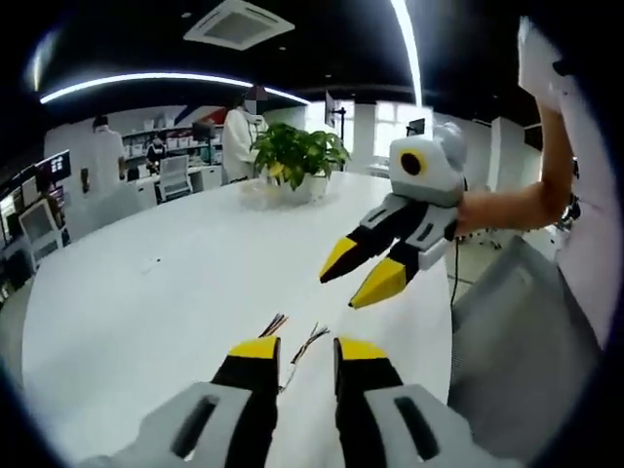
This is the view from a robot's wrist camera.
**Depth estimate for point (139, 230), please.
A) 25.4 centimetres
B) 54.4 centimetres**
B

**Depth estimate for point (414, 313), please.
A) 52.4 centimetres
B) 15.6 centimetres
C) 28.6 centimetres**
C

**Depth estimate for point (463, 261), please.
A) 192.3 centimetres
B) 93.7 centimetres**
A

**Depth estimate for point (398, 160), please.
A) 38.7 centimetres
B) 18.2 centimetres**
B

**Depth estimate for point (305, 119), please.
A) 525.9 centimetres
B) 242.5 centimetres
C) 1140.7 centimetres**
A

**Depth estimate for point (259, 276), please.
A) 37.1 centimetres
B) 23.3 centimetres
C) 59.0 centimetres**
A

